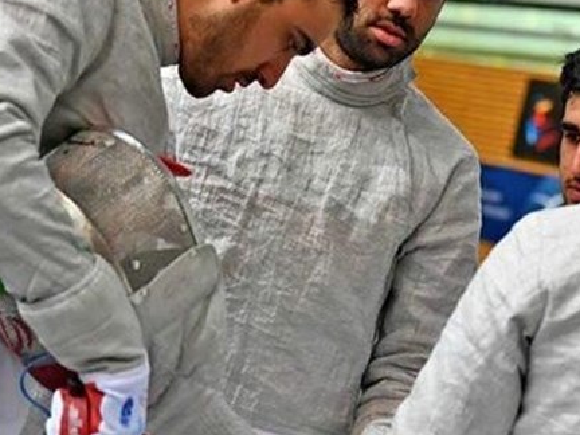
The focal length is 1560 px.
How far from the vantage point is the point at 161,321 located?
1744mm

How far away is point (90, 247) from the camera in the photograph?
166cm

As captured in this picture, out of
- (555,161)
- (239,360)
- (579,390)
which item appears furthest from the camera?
(555,161)

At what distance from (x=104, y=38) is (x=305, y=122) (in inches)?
24.9

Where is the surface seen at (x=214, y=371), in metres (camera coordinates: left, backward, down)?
(0.09, -1.90, 0.19)

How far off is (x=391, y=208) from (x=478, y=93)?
3485mm

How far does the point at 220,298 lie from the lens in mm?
1845

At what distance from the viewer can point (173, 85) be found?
234cm

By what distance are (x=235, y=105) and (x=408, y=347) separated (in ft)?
1.45

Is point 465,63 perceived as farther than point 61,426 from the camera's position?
Yes

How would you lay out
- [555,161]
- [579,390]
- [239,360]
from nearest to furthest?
[579,390], [239,360], [555,161]

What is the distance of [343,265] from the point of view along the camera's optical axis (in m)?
2.27

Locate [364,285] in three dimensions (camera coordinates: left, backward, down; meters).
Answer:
(-0.11, -2.29, 0.10)

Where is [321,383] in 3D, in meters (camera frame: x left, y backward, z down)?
(-0.05, -2.28, 0.24)

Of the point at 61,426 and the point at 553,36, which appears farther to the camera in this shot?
the point at 553,36

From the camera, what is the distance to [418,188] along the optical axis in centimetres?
232

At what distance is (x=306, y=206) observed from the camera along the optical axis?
228cm

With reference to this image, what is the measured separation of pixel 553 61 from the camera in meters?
5.60

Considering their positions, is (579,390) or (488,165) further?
(488,165)

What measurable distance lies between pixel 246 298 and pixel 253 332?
0.05 meters

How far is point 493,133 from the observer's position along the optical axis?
5608 mm

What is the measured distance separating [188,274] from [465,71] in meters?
4.12

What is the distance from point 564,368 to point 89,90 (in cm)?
61
